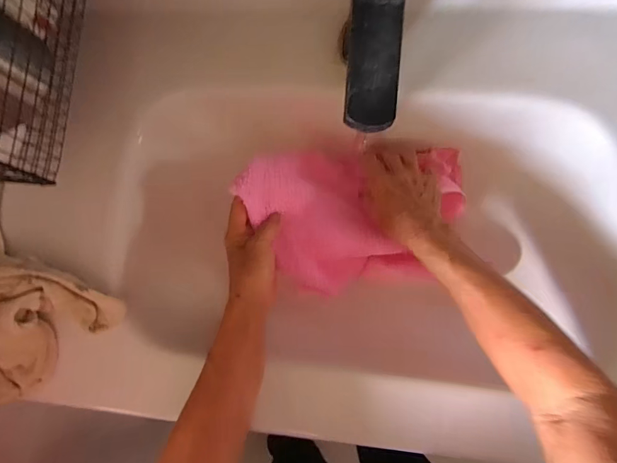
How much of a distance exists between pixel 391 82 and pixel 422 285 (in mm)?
267

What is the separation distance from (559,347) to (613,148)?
22.5 centimetres

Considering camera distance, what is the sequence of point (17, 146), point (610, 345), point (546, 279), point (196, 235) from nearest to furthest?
point (17, 146) < point (610, 345) < point (546, 279) < point (196, 235)

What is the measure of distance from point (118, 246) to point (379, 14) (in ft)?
1.144

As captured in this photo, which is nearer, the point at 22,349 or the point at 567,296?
the point at 22,349

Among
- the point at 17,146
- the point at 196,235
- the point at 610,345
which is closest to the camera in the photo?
the point at 17,146

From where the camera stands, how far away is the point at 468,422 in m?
0.390

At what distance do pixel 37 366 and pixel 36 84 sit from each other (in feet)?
0.908

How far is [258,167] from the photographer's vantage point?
0.430 meters

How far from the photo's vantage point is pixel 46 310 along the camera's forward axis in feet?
1.261

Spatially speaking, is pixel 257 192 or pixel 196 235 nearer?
pixel 257 192

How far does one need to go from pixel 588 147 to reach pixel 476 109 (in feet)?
0.375

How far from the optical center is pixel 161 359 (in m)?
0.517

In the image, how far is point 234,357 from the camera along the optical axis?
0.365 m

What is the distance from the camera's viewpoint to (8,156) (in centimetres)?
26.2

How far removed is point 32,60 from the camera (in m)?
0.280

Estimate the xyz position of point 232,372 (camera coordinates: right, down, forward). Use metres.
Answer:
(-0.070, 0.129, 0.358)

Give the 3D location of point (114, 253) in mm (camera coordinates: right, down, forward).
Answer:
(-218, 25, 427)

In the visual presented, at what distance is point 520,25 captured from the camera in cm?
42.5

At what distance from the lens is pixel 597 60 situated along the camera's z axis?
428 mm

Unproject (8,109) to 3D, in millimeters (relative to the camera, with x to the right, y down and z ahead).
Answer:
(-209, -85, 261)

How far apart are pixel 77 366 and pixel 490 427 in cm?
42.9
